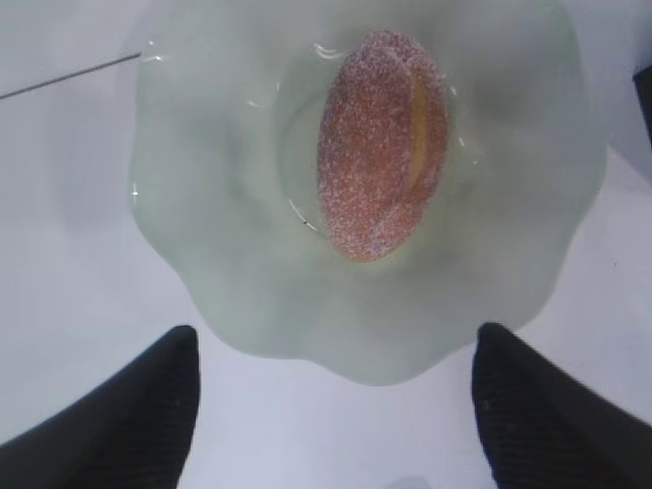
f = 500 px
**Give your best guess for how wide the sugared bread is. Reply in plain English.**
It measures about 2.3 in.

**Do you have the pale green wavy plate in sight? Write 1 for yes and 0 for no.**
1

